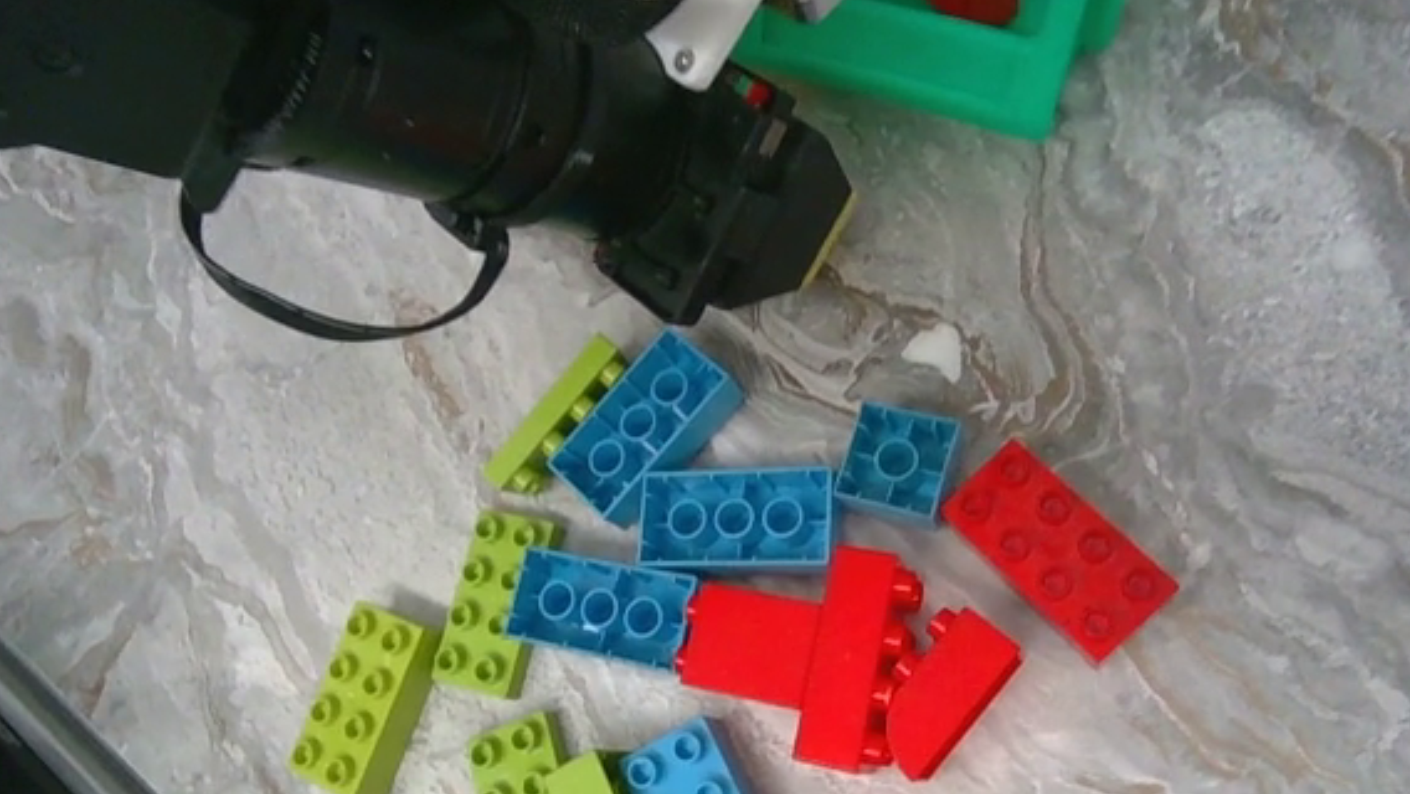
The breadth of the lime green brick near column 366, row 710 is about 3.7 centimeters.
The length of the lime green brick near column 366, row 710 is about 6.2 centimeters.
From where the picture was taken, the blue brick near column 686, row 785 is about 29.6 centimeters away.
